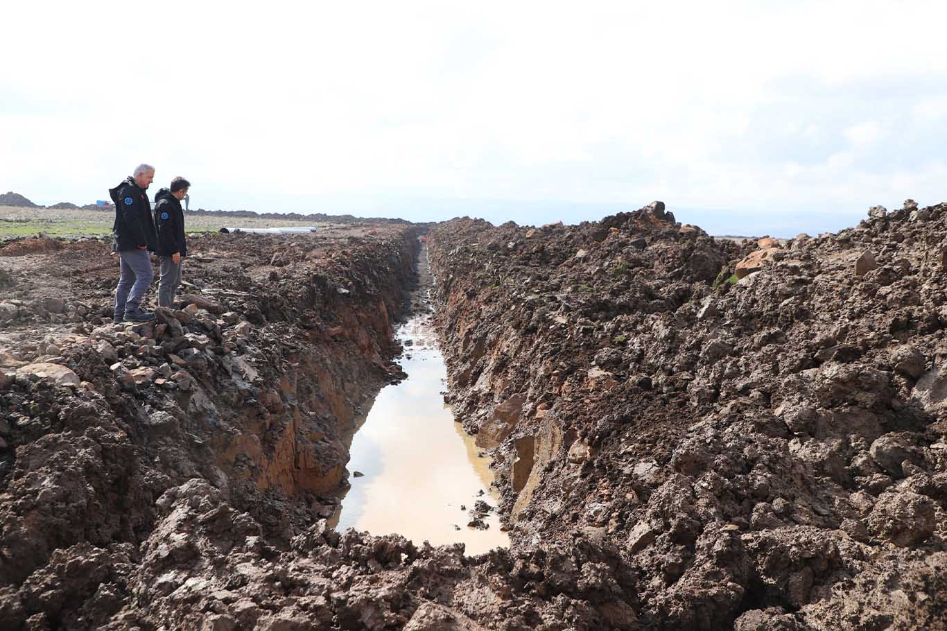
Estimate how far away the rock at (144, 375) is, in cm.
663.3
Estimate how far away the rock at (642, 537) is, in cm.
517.6
